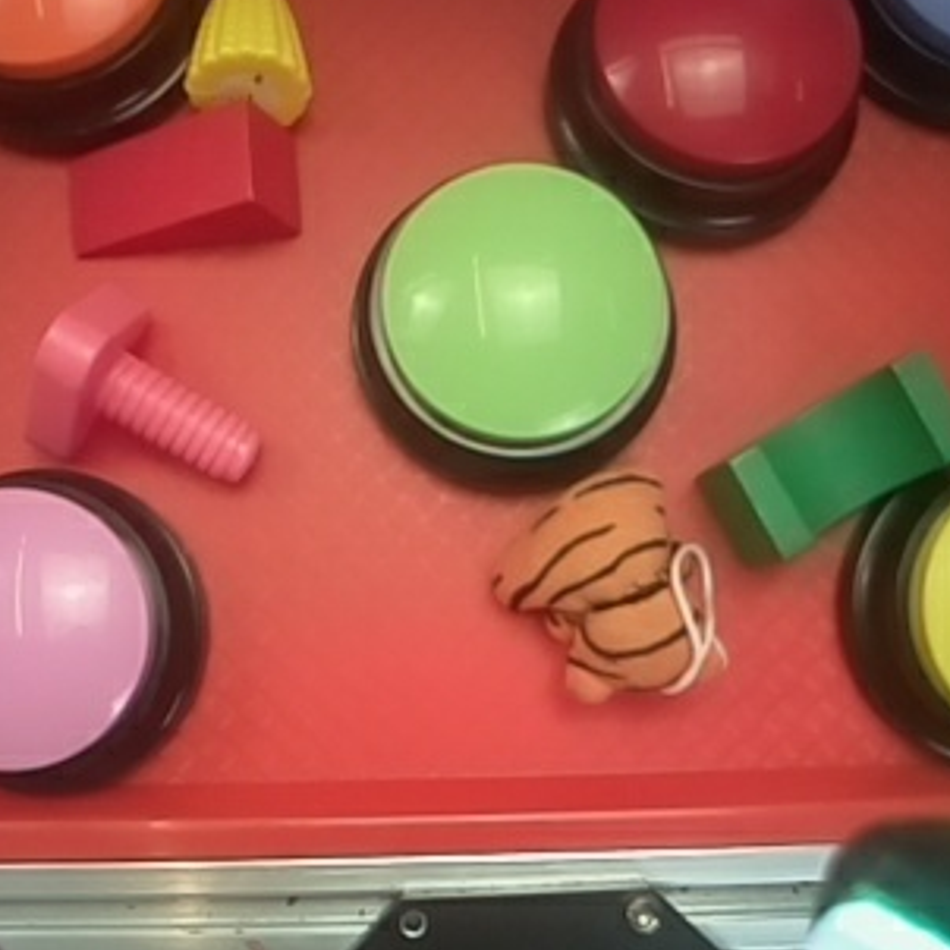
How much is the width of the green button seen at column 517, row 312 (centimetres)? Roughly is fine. 8 cm
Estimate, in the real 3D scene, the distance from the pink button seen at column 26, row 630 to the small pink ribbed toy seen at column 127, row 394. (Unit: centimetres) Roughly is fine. 6 cm
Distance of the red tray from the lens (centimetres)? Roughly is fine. 28 cm
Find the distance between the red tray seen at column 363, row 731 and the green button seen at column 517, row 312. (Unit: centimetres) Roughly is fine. 12 cm
